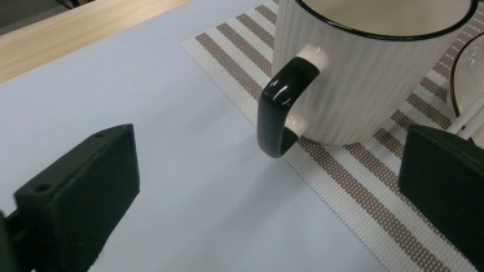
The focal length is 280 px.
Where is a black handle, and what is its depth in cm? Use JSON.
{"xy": [291, 80], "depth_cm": 11.7}
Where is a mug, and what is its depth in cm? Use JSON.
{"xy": [373, 17], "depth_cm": 18.6}
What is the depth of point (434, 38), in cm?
11.0
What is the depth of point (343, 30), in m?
0.11
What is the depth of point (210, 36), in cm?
25.3
